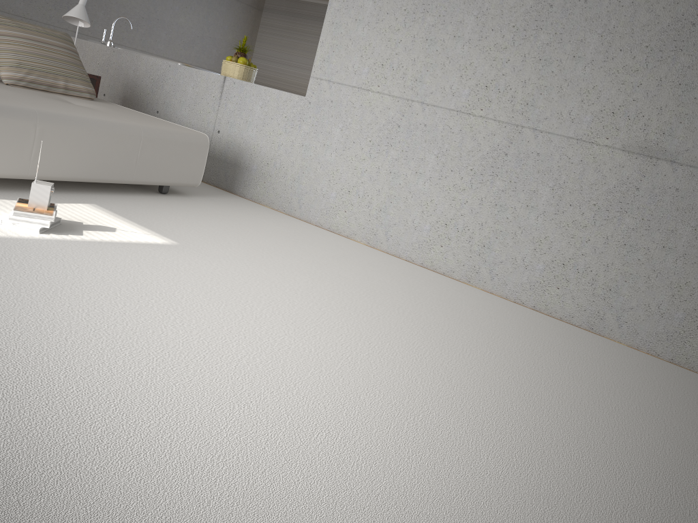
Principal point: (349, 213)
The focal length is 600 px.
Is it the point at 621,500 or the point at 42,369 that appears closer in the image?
the point at 42,369

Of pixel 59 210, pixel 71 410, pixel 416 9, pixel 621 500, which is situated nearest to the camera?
pixel 71 410

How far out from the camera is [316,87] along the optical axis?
5.06 m

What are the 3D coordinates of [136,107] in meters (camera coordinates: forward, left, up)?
(6.19, 2.18, 1.08)

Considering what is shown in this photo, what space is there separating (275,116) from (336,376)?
11.1 ft

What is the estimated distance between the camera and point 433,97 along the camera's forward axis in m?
4.52

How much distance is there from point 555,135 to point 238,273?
2.32 metres

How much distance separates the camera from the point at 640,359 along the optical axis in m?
3.60

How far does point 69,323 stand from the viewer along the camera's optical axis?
2.14 meters

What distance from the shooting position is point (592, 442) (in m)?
2.29

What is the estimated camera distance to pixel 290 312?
283cm

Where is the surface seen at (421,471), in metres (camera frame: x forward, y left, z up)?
(1.79, -0.22, -0.77)

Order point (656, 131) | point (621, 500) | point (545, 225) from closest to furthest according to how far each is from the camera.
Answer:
1. point (621, 500)
2. point (656, 131)
3. point (545, 225)

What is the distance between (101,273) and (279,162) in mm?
2705

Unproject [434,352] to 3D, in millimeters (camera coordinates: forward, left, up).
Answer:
(2807, -398, -648)

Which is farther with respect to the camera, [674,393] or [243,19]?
[243,19]

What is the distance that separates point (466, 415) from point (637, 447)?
0.72m

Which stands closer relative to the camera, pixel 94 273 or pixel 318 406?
pixel 318 406

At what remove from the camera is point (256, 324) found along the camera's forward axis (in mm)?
2577

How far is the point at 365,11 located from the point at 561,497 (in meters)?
3.91

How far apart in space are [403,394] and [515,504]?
62 centimetres

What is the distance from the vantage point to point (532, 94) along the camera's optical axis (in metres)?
4.14

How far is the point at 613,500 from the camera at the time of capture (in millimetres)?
1908
